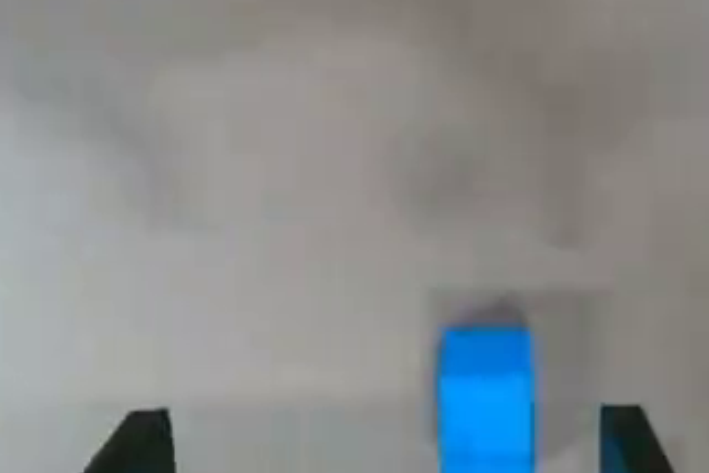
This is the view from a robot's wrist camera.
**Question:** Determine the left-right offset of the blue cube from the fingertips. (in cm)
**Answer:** Right: 1.8 centimetres.

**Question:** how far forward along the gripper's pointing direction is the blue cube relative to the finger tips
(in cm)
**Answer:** Approximately 1.3 centimetres.

